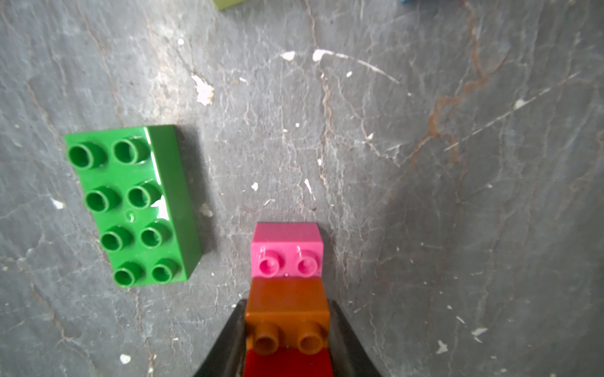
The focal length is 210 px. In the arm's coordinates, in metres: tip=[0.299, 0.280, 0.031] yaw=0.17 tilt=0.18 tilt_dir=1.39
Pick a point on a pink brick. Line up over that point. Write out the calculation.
Pink brick: at (287, 249)
Spot straight below the gripper: (292, 309)
Offset right in the picture ~ -0.002 m
Offset up in the picture ~ 0.026 m
Picture right, in the arm's axes = (cos(yaw), sin(yaw)) = (cos(0.17), sin(0.17)) = (0.986, 0.169)
Picture up, in the arm's axes = (-sin(yaw), cos(yaw)) = (-0.169, 0.986)
Move = offset right * picture right + offset up * picture up = -0.002 * (0.986, 0.169) + 0.026 * (-0.169, 0.986) = (-0.006, 0.025) m
Goal = tip + move = (0.299, 0.280) + (-0.006, 0.025) = (0.293, 0.305) m
Length of the move = sqrt((-0.006)**2 + 0.025**2) = 0.026 m
Lined up already (within 0.02 m)? 0.026 >= 0.02, so no
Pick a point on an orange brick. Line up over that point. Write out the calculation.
Orange brick: at (287, 303)
Spot straight below the gripper: (292, 309)
Offset right in the picture ~ -0.003 m
Offset up in the picture ~ 0.012 m
Picture right, in the arm's axes = (cos(yaw), sin(yaw)) = (cos(0.17), sin(0.17)) = (0.986, 0.169)
Picture up, in the arm's axes = (-sin(yaw), cos(yaw)) = (-0.169, 0.986)
Move = offset right * picture right + offset up * picture up = -0.003 * (0.986, 0.169) + 0.012 * (-0.169, 0.986) = (-0.005, 0.011) m
Goal = tip + move = (0.299, 0.280) + (-0.005, 0.011) = (0.294, 0.291) m
Length of the move = sqrt((-0.005)**2 + 0.011**2) = 0.012 m
Lined up already (within 0.02 m)? 0.012 < 0.02, so yes
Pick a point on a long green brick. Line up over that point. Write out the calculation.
Long green brick: at (134, 205)
Spot straight below the gripper: (292, 309)
Offset right in the picture ~ -0.060 m
Offset up in the picture ~ 0.047 m
Picture right, in the arm's axes = (cos(yaw), sin(yaw)) = (cos(0.17), sin(0.17)) = (0.986, 0.169)
Picture up, in the arm's axes = (-sin(yaw), cos(yaw)) = (-0.169, 0.986)
Move = offset right * picture right + offset up * picture up = -0.060 * (0.986, 0.169) + 0.047 * (-0.169, 0.986) = (-0.067, 0.036) m
Goal = tip + move = (0.299, 0.280) + (-0.067, 0.036) = (0.232, 0.316) m
Length of the move = sqrt((-0.067)**2 + 0.036**2) = 0.076 m
Lined up already (within 0.02 m)? 0.076 >= 0.02, so no
